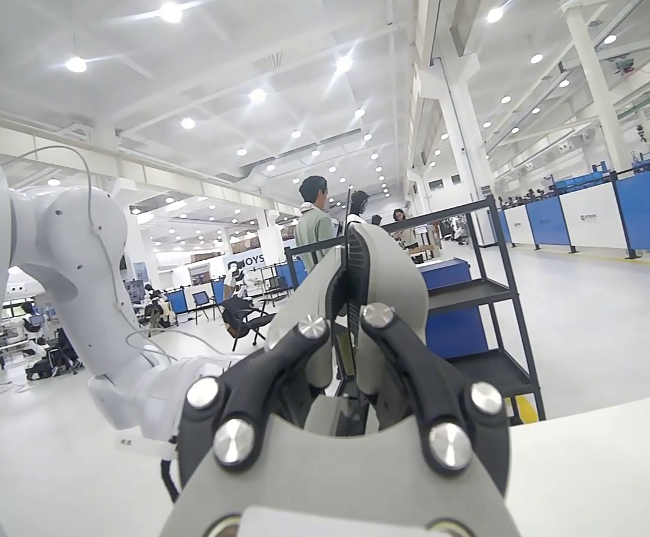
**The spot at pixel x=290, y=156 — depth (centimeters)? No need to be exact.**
562 centimeters

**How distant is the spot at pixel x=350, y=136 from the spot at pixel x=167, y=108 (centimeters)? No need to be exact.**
338 centimeters

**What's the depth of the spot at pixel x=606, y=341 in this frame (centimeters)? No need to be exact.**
204 centimeters

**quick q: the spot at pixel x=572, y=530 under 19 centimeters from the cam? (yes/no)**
No

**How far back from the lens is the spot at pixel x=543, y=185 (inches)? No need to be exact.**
205 inches

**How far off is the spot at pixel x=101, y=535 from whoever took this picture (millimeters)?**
1306 millimeters

